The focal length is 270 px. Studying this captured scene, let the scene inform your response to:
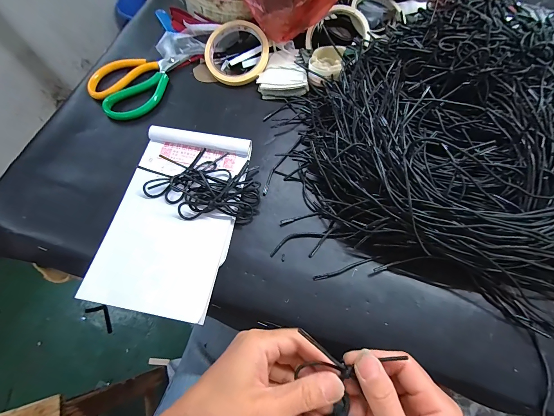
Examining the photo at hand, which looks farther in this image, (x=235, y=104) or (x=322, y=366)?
(x=235, y=104)

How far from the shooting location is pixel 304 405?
183 millimetres

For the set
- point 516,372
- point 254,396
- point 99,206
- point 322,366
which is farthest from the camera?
point 99,206

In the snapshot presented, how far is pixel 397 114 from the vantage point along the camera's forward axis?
327mm

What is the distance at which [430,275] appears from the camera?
0.30 m

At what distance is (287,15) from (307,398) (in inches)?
16.77

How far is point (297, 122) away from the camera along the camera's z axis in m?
0.38

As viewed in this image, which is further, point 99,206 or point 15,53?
point 15,53

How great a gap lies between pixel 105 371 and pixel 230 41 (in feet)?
3.42

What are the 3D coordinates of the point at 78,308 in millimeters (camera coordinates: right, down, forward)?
(-679, 344, 939)

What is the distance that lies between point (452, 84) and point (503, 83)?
0.05 m

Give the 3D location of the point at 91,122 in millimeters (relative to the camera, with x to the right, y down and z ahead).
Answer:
(-253, -116, 374)

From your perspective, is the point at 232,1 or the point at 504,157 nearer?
the point at 504,157

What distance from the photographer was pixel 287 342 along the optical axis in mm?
207

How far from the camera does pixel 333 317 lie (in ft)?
0.93

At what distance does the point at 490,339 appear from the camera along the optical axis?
273 mm

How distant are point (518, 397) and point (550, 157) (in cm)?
24.2

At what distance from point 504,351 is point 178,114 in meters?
0.47

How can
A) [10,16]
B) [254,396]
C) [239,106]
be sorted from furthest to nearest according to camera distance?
[10,16]
[239,106]
[254,396]

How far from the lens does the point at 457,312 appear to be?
0.928 ft

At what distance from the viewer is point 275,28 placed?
0.39m

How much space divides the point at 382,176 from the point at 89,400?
698mm

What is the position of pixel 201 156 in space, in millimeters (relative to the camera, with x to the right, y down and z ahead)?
(-95, -65, 346)
